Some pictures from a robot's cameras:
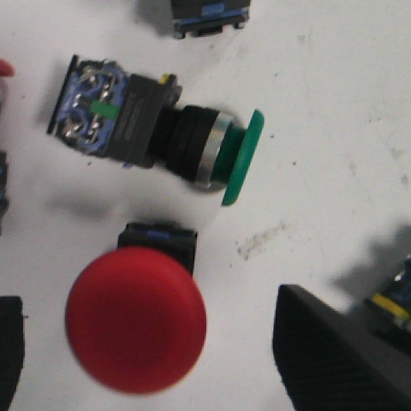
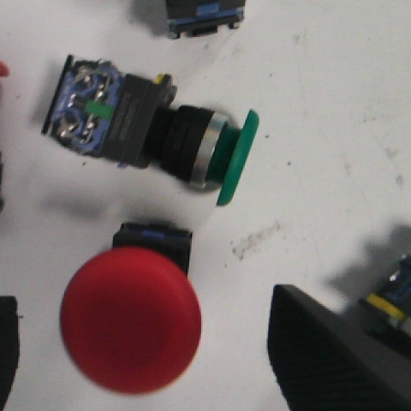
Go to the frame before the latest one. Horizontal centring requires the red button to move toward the right.
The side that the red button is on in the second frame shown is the left.
